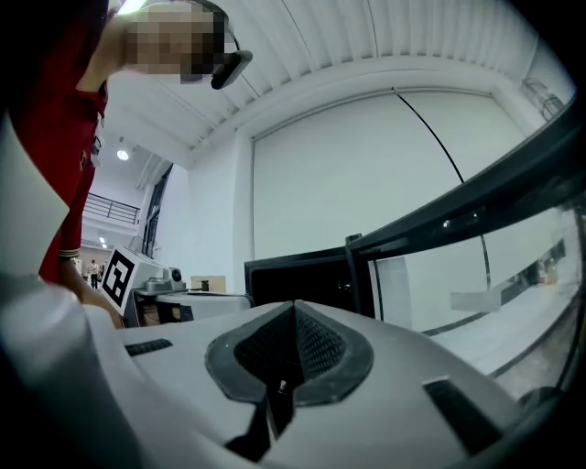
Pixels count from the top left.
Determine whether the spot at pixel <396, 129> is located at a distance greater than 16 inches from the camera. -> Yes.
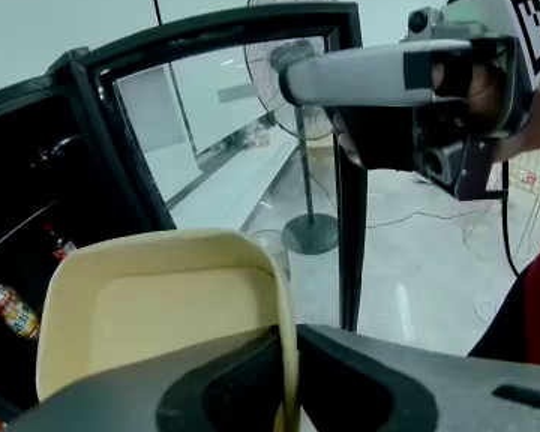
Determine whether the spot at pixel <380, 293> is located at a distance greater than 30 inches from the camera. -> Yes.
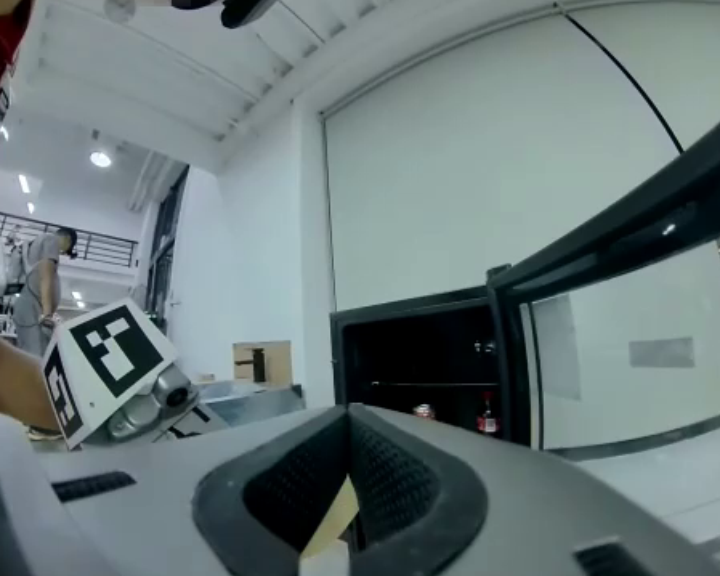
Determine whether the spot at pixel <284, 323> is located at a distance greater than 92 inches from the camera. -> No.
